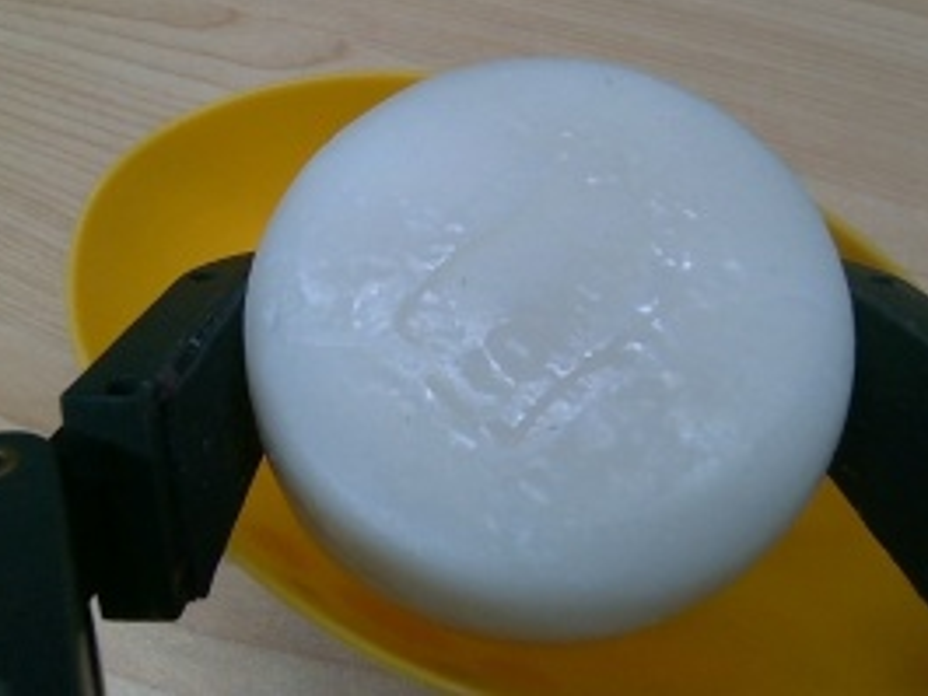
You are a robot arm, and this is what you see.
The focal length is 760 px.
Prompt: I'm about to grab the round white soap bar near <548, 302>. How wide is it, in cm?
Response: 6.2 centimetres

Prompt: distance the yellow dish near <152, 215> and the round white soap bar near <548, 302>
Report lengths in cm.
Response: 7.2 centimetres

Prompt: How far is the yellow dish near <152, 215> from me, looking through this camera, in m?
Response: 0.118 metres

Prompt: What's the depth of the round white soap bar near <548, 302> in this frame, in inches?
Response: 3.0 inches

